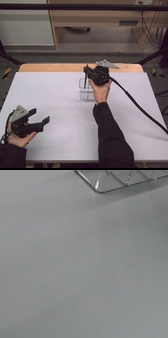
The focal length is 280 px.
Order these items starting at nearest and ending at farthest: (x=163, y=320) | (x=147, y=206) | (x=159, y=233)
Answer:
(x=163, y=320) → (x=159, y=233) → (x=147, y=206)

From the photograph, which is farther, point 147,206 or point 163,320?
point 147,206

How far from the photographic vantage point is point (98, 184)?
322 millimetres

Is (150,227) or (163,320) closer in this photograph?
(163,320)

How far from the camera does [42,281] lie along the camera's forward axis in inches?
9.15

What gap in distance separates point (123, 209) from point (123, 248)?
0.06 m

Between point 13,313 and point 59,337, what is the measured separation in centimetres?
3.9

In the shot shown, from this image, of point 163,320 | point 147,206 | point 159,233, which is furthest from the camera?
point 147,206

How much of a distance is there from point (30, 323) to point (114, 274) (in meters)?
0.09

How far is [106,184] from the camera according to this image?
0.33 m

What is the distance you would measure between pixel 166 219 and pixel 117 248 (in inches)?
3.20

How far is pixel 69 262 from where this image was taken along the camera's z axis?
25.2 cm

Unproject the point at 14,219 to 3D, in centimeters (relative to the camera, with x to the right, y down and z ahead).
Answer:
(-7.0, -3.5, 27.7)

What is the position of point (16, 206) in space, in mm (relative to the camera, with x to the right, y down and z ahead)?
(-72, -50, 290)

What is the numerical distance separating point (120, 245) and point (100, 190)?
0.277ft

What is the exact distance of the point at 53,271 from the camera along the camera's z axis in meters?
0.24

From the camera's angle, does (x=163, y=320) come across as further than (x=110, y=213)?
No

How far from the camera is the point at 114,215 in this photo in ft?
1.01

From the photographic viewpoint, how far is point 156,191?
1.171 ft

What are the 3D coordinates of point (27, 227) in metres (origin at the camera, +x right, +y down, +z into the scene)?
(-0.056, -0.026, 0.273)

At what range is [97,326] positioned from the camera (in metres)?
0.21

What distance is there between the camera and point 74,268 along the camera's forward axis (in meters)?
0.25
